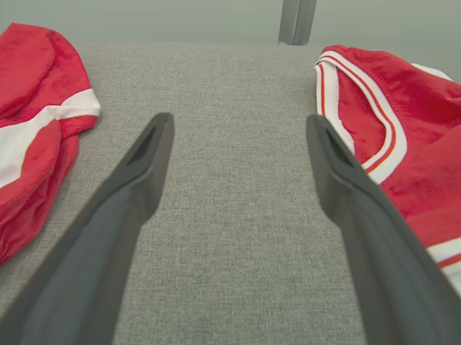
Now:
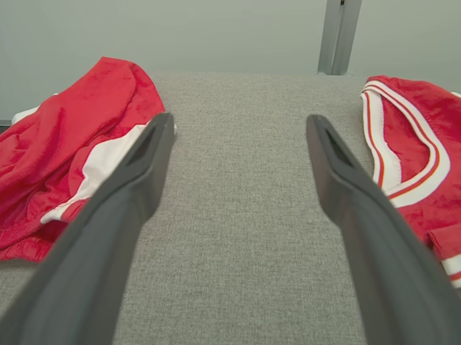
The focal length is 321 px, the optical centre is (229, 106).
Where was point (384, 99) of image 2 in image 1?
[340, 72]
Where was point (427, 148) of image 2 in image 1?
[384, 126]
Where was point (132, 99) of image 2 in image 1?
[49, 74]
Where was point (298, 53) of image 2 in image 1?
[257, 22]
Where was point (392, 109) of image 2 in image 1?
[348, 82]
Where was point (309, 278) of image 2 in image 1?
[243, 288]
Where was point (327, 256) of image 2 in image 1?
[266, 260]
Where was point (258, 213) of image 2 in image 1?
[189, 210]
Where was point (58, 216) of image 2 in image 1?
out of view
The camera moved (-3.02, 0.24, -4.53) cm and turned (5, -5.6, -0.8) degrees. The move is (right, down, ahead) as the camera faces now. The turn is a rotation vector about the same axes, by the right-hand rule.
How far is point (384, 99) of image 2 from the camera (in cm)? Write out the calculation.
Match in image 1: (340, 72)
Lens distortion: small
With the camera's turn undone = (340, 72) rotated by (-5, 5.6, 0.8) degrees = (376, 101)
Disparity in x = 376 - 384 = -8 px, too small to triangulate
Depth ≈ 34.2 cm
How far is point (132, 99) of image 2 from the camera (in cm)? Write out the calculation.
Match in image 1: (49, 74)
Lens distortion: small
With the camera's turn undone = (49, 74) rotated by (-5, 5.6, 0.8) degrees = (89, 101)
Disparity in x = 89 - 132 = -43 px
Pixels from centre = 89 - 229 = -140 px
Depth = (focal length · move right - pixels from centre · move ahead) / disparity = (321 · (-3.02) - (-140) · (-4.53)) / (-43) = (-969.42 - 634.2) / (-43) = -1603.62 / (-43) = 37.3 cm
